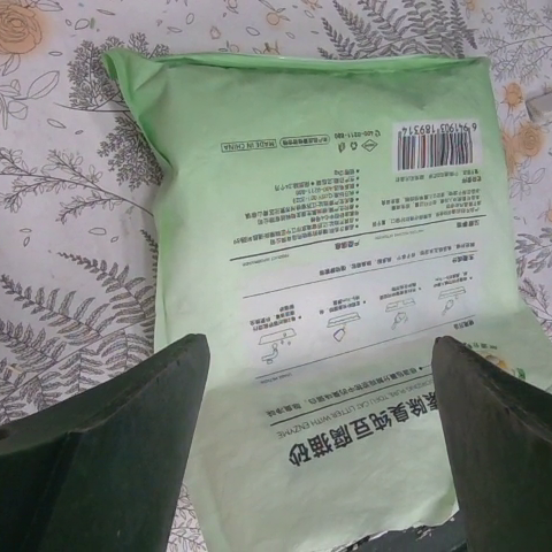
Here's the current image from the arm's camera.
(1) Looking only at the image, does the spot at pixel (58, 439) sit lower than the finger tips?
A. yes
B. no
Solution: A
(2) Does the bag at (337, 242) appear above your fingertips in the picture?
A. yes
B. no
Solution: A
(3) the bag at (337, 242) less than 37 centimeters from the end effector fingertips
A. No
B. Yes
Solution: B
